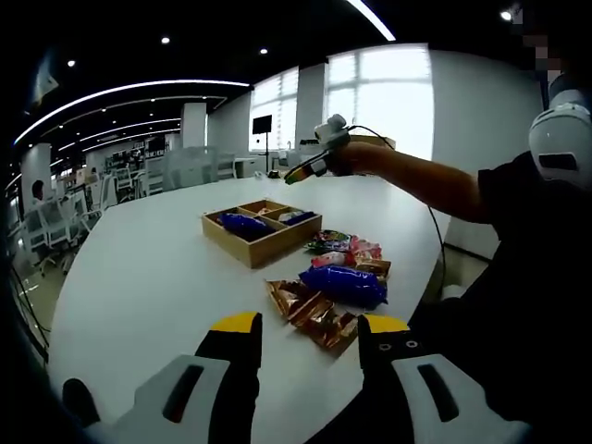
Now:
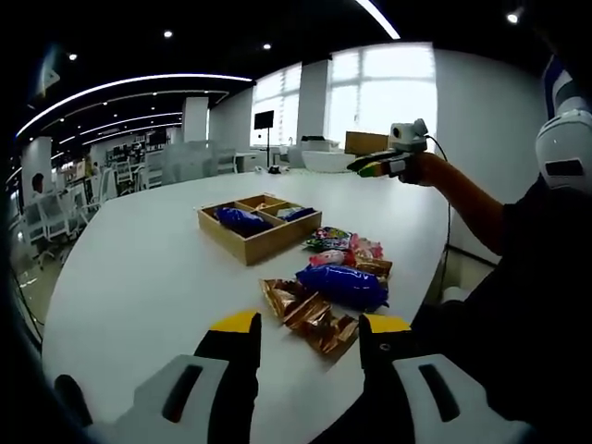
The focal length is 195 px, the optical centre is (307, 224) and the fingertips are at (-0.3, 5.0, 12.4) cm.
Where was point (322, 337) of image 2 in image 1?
[326, 332]
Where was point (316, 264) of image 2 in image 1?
[318, 265]
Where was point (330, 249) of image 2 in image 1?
[331, 251]
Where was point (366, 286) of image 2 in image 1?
[366, 285]
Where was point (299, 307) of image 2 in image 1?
[302, 306]
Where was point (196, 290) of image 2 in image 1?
[203, 293]
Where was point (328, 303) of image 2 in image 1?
[330, 302]
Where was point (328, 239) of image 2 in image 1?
[329, 241]
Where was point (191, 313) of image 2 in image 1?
[197, 314]
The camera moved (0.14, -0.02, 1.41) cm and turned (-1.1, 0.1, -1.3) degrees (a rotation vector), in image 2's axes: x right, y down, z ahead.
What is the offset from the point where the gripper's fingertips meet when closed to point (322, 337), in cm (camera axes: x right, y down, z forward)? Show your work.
Match in image 1: (326, 332)
Lens distortion: too large to triangulate
Depth by eye ~ 16.9 cm
Right of the camera ~ 1.5 cm
Down from the camera ~ 11.1 cm
Offset = (right, down, depth) - fingertips = (1.5, 11.1, 16.9) - (-0.3, 5.0, 12.4) = (1.8, 6.1, 4.5) cm
Between the fingers? no
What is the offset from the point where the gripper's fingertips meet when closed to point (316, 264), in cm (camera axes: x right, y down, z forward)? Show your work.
Match in image 1: (318, 265)
Lens distortion: small
Without the rotation = (318, 265) rotated by (1.1, -0.1, 1.3) degrees = (317, 261)
Parallax in y = 261 - 264 = -3 px, too small to triangulate
Depth by eye ~ 29.0 cm
Right of the camera ~ 1.5 cm
Down from the camera ~ 6.0 cm
Offset = (right, down, depth) - fingertips = (1.5, 6.0, 29.0) - (-0.3, 5.0, 12.4) = (1.8, 1.0, 16.6) cm
Between the fingers? no
